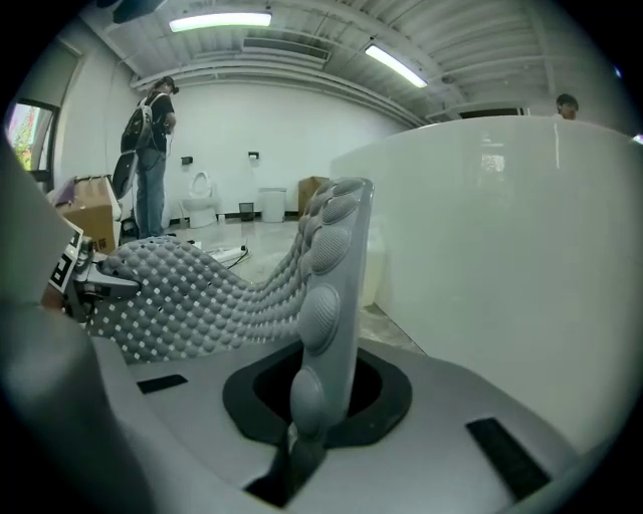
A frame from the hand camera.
> Estimate how far from the lens point (232, 179) is. (in meters) Format: JSON
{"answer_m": 2.09}
> Estimate depth: point (413, 223). (in meters) Format: JSON
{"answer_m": 0.35}
> Looking at this photo, is point (236, 164) farther from the camera than point (277, 239)? Format: JSON
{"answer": true}
